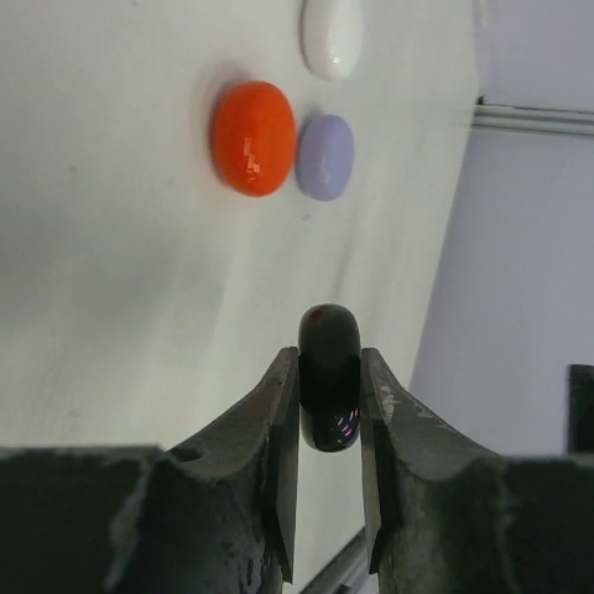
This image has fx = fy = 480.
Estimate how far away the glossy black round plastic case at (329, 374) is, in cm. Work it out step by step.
Actual size ≈ 4.6 cm
Edges: (329, 305), (329, 452)
Apparent size = 452 − 305 = 147 px
Distance = focal length × actual size / apparent size = 480 × 4.6 / 147 = 15.0 cm
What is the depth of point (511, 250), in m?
0.803
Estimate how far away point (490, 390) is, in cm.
77.9
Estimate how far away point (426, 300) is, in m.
0.744
